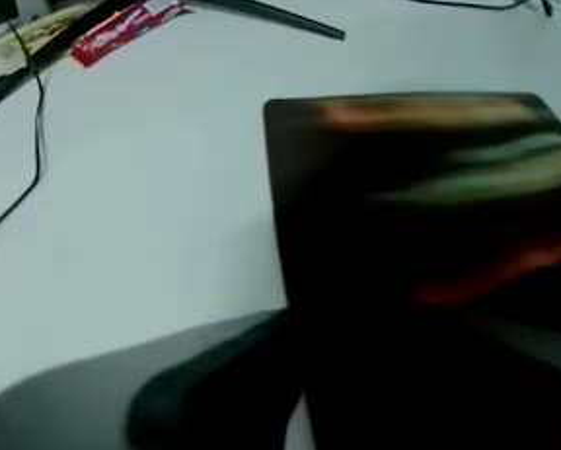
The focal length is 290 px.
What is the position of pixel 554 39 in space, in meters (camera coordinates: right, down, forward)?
(0.395, -0.260, 0.257)

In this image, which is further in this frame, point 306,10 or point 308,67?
point 306,10

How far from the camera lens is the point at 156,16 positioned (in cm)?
23.0

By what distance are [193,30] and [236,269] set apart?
227 mm

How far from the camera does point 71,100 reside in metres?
0.195

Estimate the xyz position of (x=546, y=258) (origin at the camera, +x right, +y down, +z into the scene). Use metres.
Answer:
(0.137, 0.024, 0.118)

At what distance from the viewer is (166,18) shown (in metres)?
0.236

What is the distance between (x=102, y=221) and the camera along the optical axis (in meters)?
0.147

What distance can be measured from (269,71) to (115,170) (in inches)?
4.94

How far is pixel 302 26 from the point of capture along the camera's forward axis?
0.227 m

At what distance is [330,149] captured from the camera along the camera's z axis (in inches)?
6.32

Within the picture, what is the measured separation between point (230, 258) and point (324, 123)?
0.321 ft

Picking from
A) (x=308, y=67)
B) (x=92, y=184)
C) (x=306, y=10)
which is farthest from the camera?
(x=306, y=10)

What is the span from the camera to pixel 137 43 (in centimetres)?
22.5

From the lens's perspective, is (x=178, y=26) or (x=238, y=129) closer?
(x=238, y=129)

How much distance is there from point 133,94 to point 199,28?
0.100 meters

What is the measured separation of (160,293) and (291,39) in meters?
0.218

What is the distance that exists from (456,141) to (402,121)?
0.038 m

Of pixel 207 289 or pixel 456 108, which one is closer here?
pixel 207 289

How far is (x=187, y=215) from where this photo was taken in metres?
0.145

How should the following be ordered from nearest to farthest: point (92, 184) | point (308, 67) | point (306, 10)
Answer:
point (92, 184) < point (308, 67) < point (306, 10)

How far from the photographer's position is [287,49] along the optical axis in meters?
0.215

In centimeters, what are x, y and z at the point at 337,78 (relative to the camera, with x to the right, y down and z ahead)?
(4.0, -10.7, 19.5)
